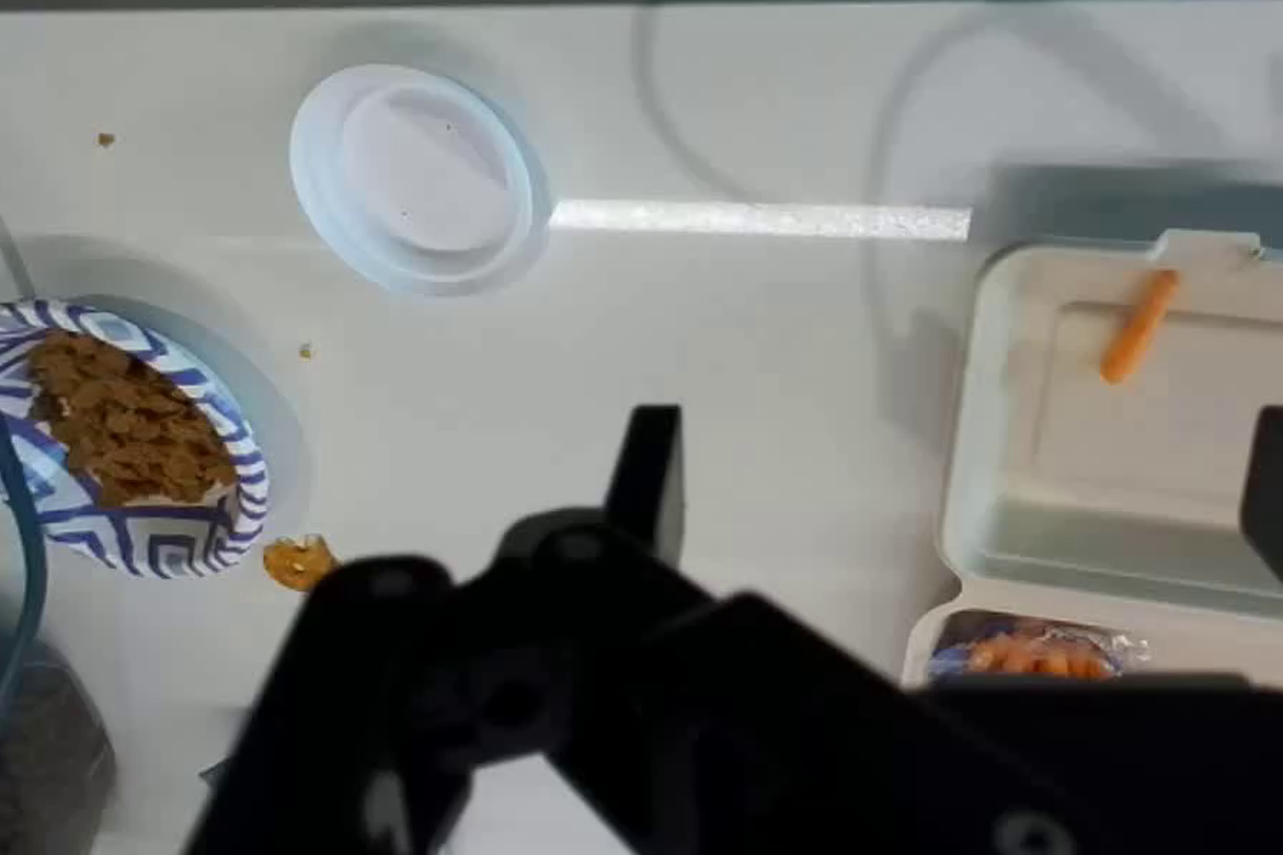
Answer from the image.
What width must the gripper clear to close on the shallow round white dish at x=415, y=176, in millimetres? Roughly 98 millimetres.
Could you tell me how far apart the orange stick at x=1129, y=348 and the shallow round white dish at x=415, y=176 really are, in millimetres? Roughly 278 millimetres.
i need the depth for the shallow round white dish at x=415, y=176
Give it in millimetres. Roughly 412 millimetres.
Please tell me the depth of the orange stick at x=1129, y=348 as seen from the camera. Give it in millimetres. Roughly 379 millimetres.
